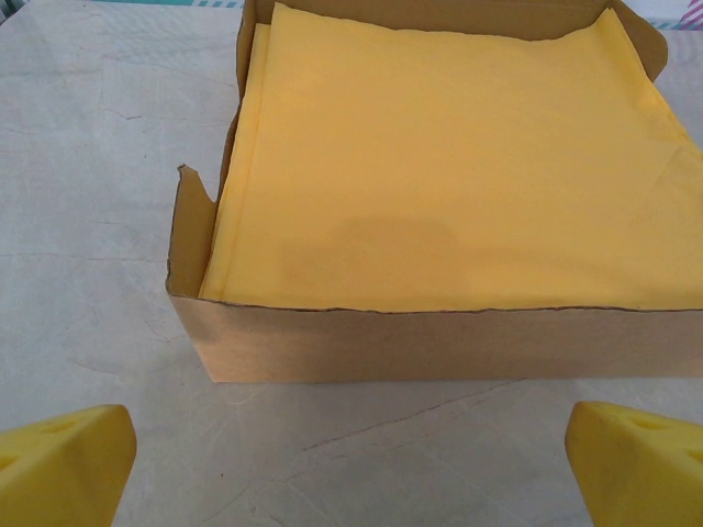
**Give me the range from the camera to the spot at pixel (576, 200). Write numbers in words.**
eighteen centimetres

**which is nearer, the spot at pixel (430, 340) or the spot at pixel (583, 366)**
the spot at pixel (430, 340)

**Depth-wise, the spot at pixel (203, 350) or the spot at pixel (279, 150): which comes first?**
the spot at pixel (203, 350)

